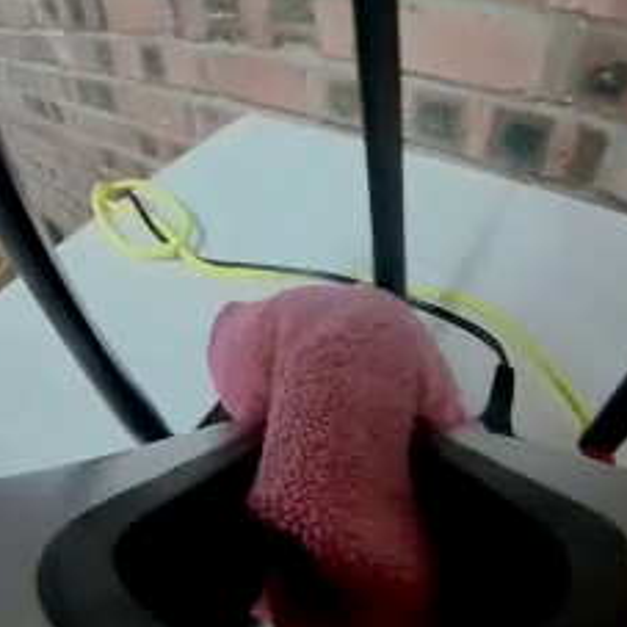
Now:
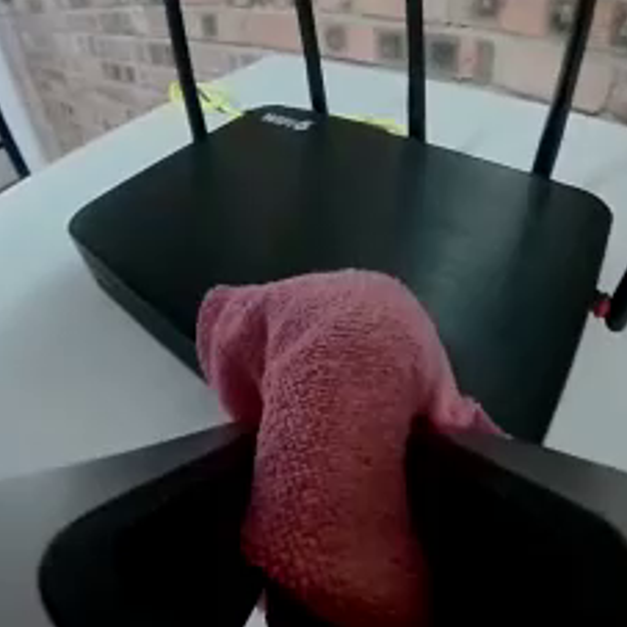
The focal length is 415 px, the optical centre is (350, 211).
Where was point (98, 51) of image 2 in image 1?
[17, 80]
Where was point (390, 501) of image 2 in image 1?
on the gripper
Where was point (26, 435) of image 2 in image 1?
out of view
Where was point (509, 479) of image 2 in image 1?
on the gripper
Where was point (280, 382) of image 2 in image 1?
on the gripper
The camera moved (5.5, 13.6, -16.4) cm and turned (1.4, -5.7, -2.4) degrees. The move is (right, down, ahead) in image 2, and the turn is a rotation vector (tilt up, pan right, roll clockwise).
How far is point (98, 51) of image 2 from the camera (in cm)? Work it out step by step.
In image 1: (17, 80)
Lens distortion: too large to triangulate
Depth by eye ≈ 92.8 cm
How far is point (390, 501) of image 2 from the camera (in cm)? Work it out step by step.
In image 1: it moves with the camera, so can't triangulate
Depth by eye ≈ 7.6 cm
